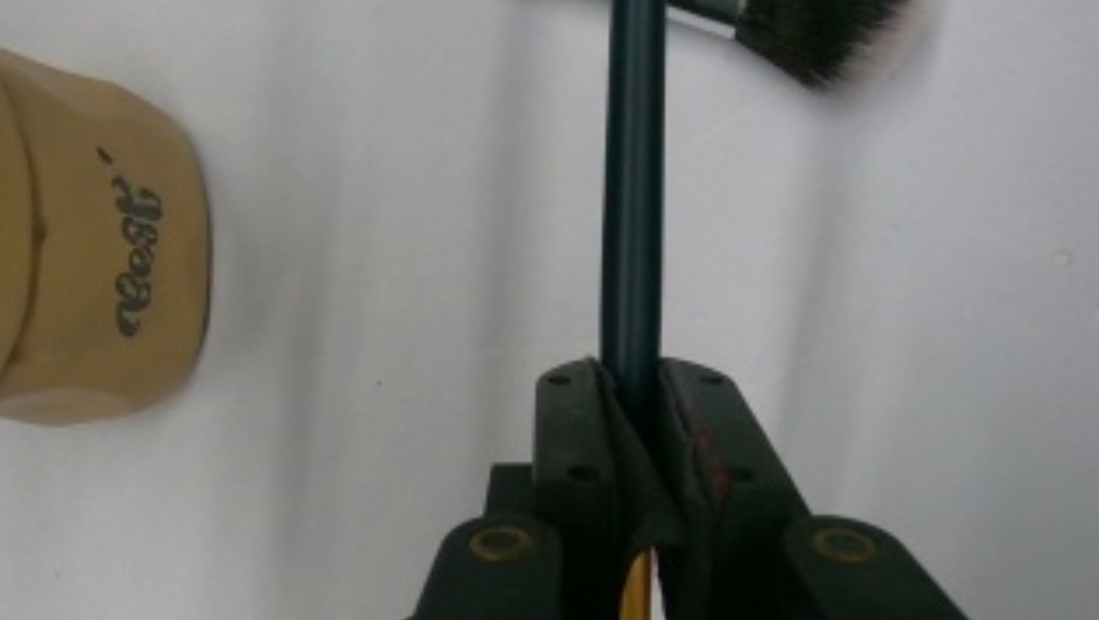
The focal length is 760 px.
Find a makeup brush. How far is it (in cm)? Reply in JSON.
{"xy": [824, 19], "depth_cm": 15.5}
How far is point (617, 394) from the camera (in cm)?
9.9
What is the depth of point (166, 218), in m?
0.172
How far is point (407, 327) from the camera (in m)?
0.192
